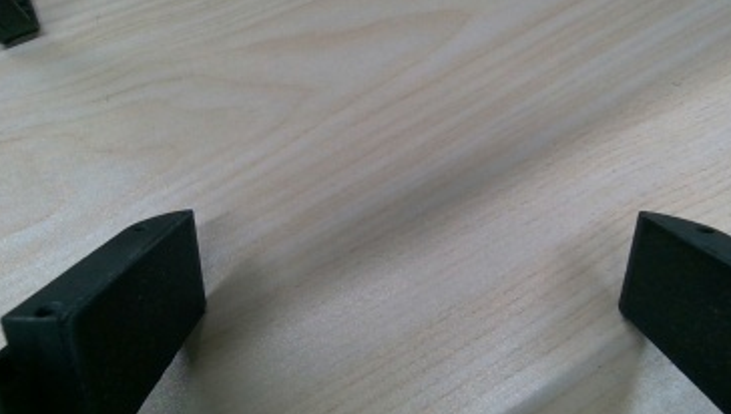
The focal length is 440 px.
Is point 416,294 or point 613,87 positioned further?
point 613,87

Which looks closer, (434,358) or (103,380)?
(103,380)

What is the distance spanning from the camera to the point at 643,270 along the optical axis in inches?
4.77

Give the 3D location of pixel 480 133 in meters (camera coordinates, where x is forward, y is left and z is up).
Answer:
(0.192, -0.051, 0.032)

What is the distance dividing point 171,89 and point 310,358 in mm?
139

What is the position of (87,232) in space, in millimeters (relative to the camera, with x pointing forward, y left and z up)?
(172, 109, -10)

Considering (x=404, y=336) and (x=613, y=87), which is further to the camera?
(x=613, y=87)

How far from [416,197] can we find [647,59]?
0.145m

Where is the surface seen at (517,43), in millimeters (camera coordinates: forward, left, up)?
(219, -77, 83)

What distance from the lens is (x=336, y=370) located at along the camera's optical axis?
14.8 cm

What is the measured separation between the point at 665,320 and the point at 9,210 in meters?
0.232

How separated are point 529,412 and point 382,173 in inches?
4.02

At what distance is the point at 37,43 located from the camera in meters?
0.218

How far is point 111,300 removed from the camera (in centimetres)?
8.2

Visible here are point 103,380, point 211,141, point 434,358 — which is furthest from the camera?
point 211,141

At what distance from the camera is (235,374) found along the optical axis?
149 mm

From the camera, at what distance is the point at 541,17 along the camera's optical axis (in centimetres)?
22.9

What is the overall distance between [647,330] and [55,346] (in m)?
0.142

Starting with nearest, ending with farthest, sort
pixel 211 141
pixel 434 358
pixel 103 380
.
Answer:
pixel 103 380, pixel 434 358, pixel 211 141

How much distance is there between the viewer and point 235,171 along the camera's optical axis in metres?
0.183

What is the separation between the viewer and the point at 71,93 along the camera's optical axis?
203 mm

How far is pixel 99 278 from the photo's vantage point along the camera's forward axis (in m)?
0.083
